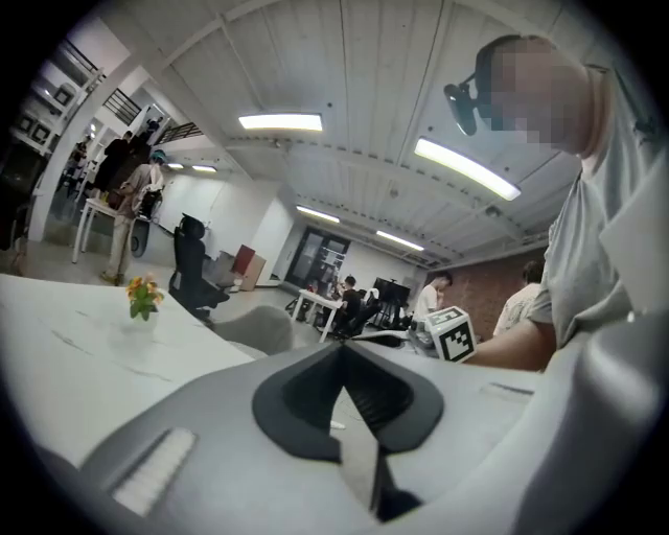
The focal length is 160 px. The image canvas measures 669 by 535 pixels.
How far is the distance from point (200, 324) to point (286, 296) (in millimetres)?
4599

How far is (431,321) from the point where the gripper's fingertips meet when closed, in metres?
0.19

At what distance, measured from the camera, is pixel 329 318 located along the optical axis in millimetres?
2108

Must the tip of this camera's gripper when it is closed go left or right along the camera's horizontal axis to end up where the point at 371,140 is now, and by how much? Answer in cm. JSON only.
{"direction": "right", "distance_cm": 42.4}

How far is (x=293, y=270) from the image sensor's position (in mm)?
4837

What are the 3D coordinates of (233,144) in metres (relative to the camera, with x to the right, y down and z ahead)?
(-2.121, -2.409, 2.408)

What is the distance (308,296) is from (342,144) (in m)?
2.27

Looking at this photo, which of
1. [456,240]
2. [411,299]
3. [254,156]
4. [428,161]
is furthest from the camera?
[411,299]

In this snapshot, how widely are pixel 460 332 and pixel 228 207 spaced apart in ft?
15.96

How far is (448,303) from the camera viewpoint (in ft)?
11.61

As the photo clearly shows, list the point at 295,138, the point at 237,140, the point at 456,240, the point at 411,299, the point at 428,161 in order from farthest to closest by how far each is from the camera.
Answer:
1. the point at 411,299
2. the point at 456,240
3. the point at 237,140
4. the point at 295,138
5. the point at 428,161

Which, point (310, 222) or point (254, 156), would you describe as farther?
point (310, 222)

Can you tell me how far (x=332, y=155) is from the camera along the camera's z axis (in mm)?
2127

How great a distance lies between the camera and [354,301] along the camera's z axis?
2796 millimetres

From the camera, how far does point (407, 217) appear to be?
3365 mm

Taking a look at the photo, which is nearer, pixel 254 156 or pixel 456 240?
pixel 254 156

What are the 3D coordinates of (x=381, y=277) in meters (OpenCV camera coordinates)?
(1.316, 0.426, 4.859)

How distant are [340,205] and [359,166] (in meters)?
1.97

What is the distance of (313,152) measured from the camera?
2.17 meters

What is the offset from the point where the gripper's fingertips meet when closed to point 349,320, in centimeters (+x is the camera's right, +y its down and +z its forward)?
(18.5, 95.6, 263.0)

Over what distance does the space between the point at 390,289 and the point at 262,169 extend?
16.366 ft

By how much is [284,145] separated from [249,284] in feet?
10.14

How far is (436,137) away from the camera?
4.377 feet

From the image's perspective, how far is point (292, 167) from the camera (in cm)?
302.4

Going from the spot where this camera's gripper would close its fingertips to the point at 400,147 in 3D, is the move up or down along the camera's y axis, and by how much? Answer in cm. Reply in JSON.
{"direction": "up", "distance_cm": 155.0}

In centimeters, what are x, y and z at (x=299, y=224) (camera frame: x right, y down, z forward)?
(-126.3, -127.9, 494.4)

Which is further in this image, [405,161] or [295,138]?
[295,138]
